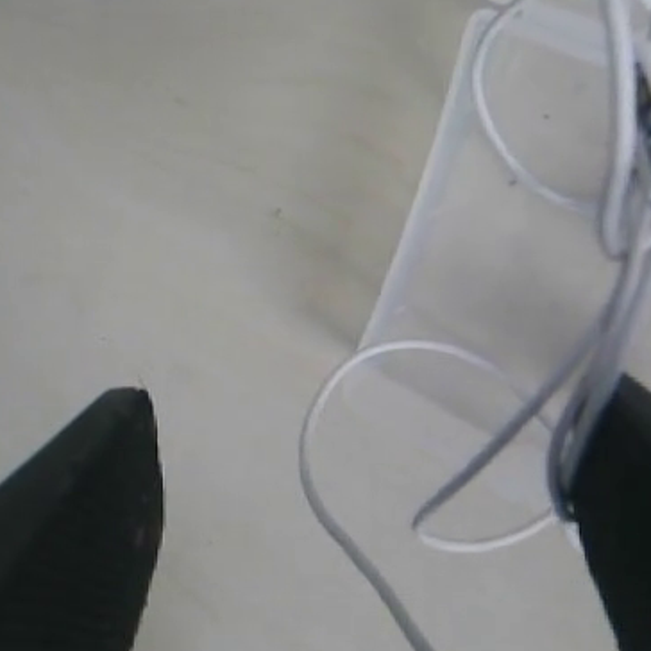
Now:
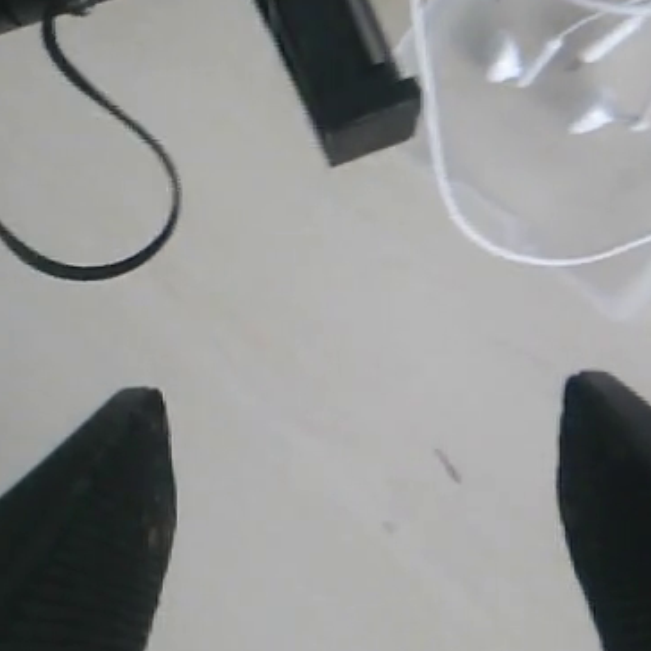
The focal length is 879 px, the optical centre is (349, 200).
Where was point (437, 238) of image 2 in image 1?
[518, 528]
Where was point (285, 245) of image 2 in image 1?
[316, 537]
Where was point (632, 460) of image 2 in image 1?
on the gripper
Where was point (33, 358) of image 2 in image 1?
out of view
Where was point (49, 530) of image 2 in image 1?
on the gripper
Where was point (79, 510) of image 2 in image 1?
on the gripper
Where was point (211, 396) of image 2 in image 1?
out of view
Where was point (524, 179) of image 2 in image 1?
hidden
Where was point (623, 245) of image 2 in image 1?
out of view
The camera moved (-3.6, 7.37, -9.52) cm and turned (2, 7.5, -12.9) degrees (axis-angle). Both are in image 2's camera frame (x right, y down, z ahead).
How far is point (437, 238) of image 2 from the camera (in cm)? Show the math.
Same point in image 1: (518, 528)
Lens distortion: small
Without the rotation = (518, 528) rotated by (-2, -7.5, 12.9) degrees = (323, 576)
Parallax in y = 576 − 238 = 338 px
Pixels from centre = 576 − 200 = 376 px
Depth = (focal length × move down − pixels from centre × move ahead) ÷ parallax = (879 × 7.37 − 376 × (-9.52)) ÷ 338 = (6478.23 − (-3579.52)) ÷ 338 = 10057.75 ÷ 338 = 29.8 cm
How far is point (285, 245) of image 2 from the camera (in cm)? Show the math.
Same point in image 1: (316, 537)
Lens distortion: small
Without the rotation = (316, 537) rotated by (-2, -7.5, 12.9) degrees = (118, 550)
Parallax in y = 550 − 245 = 305 px
Pixels from centre = 550 − 200 = 350 px
Depth = (focal length × move down − pixels from centre × move ahead) ÷ parallax = (879 × 7.37 − 350 × (-9.52)) ÷ 305 = (6478.23 − (-3332)) ÷ 305 = 9810.23 ÷ 305 = 32.2 cm
